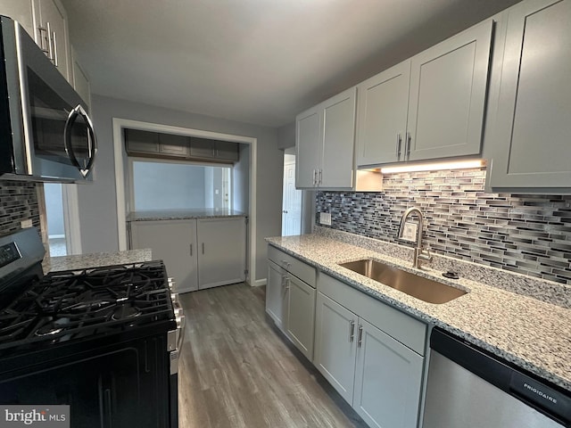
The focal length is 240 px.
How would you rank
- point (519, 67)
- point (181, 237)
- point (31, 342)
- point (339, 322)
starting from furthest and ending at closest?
point (181, 237)
point (339, 322)
point (519, 67)
point (31, 342)

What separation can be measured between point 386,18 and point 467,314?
143 cm

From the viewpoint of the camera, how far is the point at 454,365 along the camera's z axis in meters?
0.91

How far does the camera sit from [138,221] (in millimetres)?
2758

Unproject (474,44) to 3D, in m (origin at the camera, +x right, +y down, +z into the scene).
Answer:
(0.85, -0.77, 1.09)

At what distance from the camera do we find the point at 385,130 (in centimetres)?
153

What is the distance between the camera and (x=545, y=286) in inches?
43.0

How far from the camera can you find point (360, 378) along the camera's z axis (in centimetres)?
136

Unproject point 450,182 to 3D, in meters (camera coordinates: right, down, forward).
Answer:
(1.00, -0.19, 1.47)

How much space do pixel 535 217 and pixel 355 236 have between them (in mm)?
1167

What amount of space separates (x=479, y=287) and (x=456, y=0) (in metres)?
1.38

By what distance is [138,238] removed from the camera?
2.80 m

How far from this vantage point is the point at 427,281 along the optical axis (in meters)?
1.46

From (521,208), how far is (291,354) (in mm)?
1858

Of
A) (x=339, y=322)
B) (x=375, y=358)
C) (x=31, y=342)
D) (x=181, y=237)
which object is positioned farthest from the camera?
(x=181, y=237)

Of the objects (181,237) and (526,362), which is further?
(181,237)

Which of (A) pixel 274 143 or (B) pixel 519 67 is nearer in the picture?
(B) pixel 519 67

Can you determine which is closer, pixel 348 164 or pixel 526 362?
pixel 526 362

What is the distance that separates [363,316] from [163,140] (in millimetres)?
3118

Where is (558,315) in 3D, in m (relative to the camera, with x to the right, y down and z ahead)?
(1.11, 0.41, 0.98)

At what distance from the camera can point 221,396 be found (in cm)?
163

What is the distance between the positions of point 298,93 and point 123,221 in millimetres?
2192

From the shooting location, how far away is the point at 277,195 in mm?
3514
